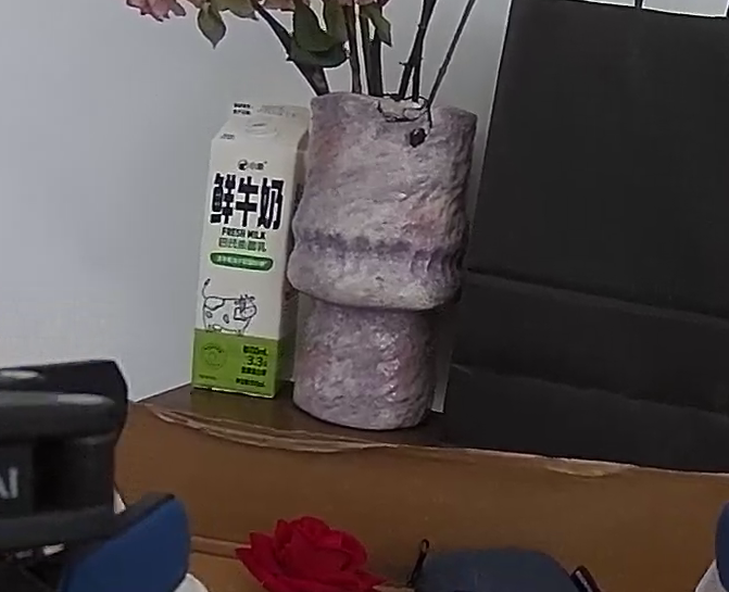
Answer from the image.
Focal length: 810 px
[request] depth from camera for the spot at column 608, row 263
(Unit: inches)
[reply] The spot at column 608, row 263 sits about 20.3 in away.
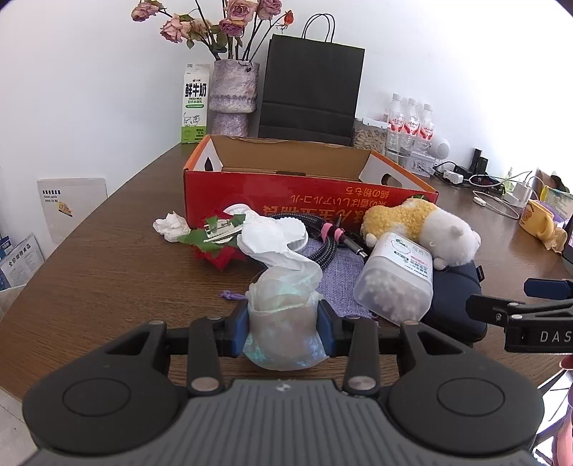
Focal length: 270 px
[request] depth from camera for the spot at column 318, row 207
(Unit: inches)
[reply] The spot at column 318, row 207 sits about 12.1 in away.
